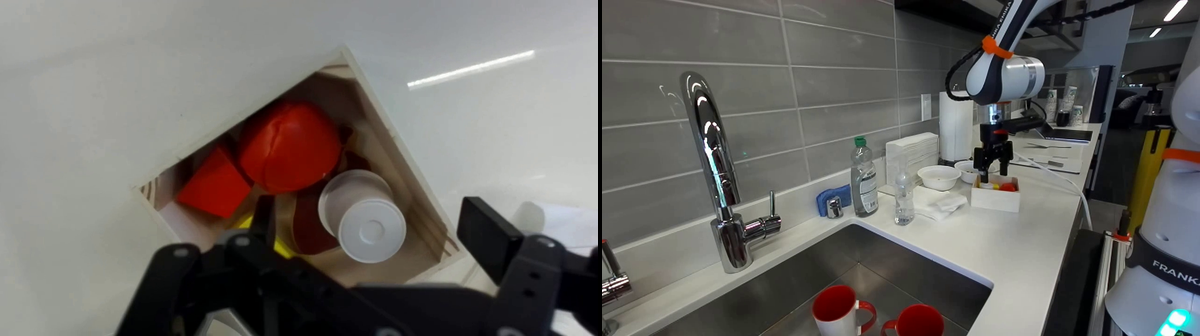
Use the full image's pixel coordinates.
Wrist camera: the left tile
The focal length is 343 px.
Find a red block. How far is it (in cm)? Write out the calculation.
Position in the image: (214, 184)
Opposite edges: (199, 210), (237, 163)
Size in the image = √((237 - 199)² + (210 - 163)²) = 60 px
True size ≈ 3.5 cm
Depth = focal length · true size / size in the image = 343 · 3.5 / 60 = 20.0 cm
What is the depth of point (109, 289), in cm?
25.7
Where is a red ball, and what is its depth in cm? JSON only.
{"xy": [292, 149], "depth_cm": 18.2}
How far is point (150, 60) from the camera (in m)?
0.220
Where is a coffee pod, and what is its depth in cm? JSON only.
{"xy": [371, 230], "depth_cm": 18.2}
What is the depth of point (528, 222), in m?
0.201
